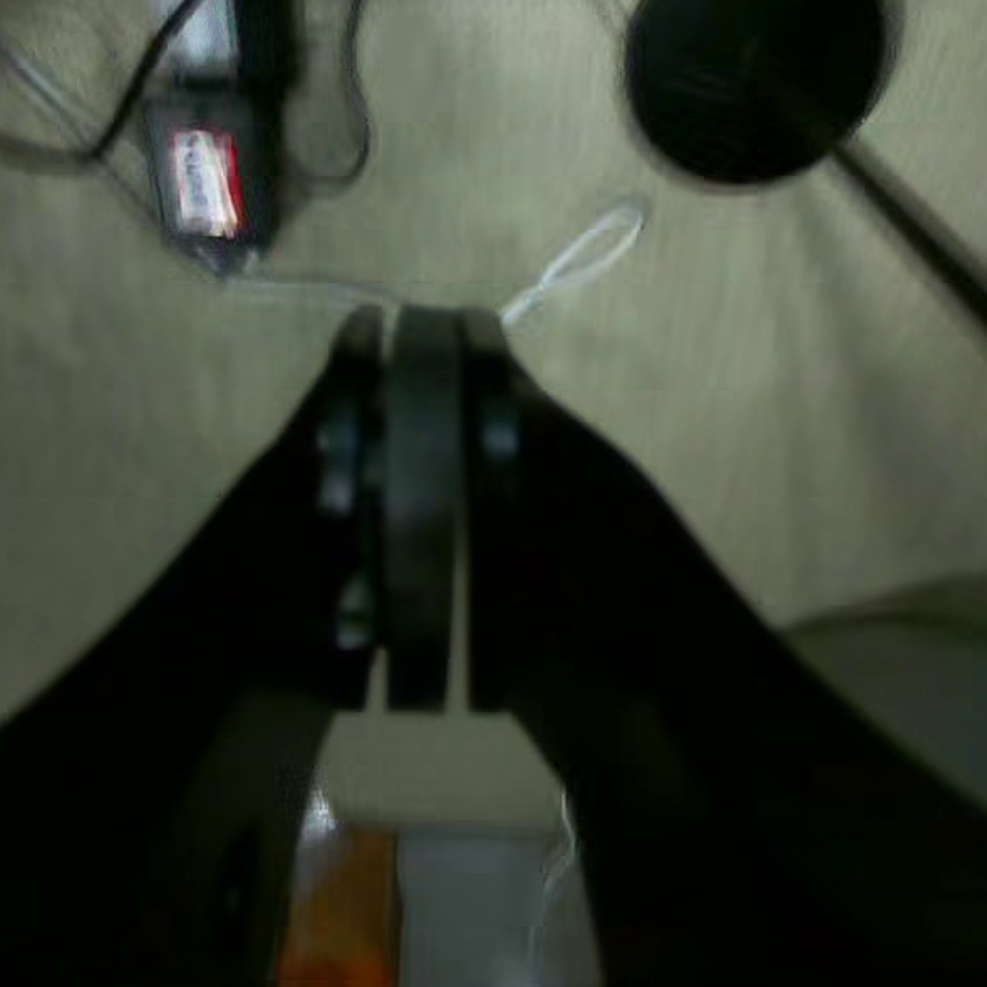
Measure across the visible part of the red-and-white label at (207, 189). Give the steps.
Physical size: about 8.5 cm
Edges: (203, 129), (211, 235)
Size in the image = sqrt((211 - 203)^2 + (235 - 129)^2) = 106 px
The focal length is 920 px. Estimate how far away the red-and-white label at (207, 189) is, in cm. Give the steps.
Distance from the camera = focal length * physical size / size in the image = 920 * 8.5 / 106 = 73.8 cm
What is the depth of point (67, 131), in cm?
83.1
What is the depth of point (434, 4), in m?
0.743
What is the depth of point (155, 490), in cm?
110.8
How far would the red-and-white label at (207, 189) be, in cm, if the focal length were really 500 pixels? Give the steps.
Distance from the camera = focal length * physical size / size in the image = 500 * 8.5 / 106 = 40.1 cm
